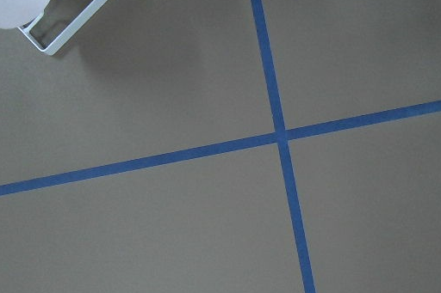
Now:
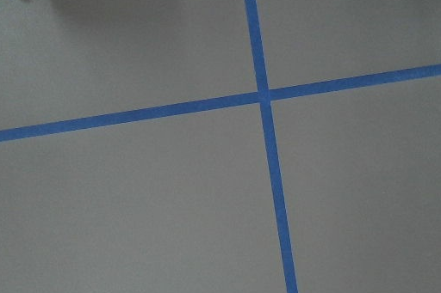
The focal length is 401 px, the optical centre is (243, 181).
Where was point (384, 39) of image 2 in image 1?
[396, 77]
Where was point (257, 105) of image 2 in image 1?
[275, 145]
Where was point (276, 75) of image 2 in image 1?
[292, 116]
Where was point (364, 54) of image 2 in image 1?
[377, 92]
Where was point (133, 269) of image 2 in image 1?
out of view
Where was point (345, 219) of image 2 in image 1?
[366, 252]
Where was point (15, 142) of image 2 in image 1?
[52, 188]
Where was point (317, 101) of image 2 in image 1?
[333, 139]
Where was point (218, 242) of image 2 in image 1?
[242, 277]
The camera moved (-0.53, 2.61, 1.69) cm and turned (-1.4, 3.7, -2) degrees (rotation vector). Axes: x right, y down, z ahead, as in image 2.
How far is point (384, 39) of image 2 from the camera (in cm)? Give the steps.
In image 1: (396, 77)
Lens distortion: small
With the camera's turn undone = (396, 77) rotated by (1.4, -3.7, 2) degrees = (371, 74)
Parallax in y = 74 - 39 = 35 px
Pixels from centre = 74 - 181 = -107 px
Depth = (focal length * move down - pixels from centre * move ahead) / parallax = (401 * 2.61 - (-107) * 1.69) / 35 = (1046.61 - (-180.83)) / 35 = 1227.44 / 35 = 35.1 cm
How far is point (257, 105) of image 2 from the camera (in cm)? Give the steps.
In image 1: (275, 145)
Lens distortion: small
With the camera's turn undone = (275, 145) rotated by (1.4, -3.7, 2) degrees = (250, 136)
Parallax in y = 136 - 105 = 31 px
Pixels from centre = 136 - 181 = -45 px
Depth = (focal length * move down - pixels from centre * move ahead) / parallax = (401 * 2.61 - (-45) * 1.69) / 31 = (1046.61 - (-76.05)) / 31 = 1122.66 / 31 = 36.2 cm
